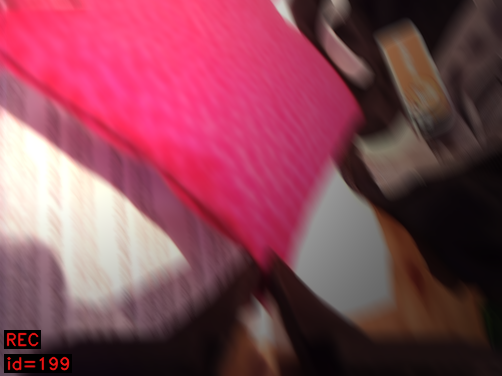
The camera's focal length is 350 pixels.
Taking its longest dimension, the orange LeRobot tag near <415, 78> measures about 3.9 inches.
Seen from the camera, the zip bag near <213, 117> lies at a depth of 5.0 inches.
